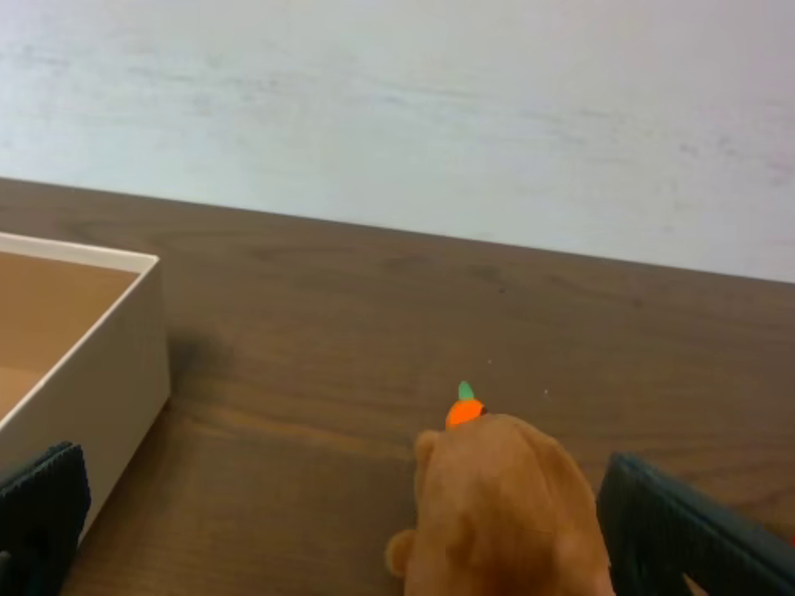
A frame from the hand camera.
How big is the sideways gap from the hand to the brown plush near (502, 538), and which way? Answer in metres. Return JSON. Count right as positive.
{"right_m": 0.057}
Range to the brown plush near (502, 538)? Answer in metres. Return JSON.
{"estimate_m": 0.181}
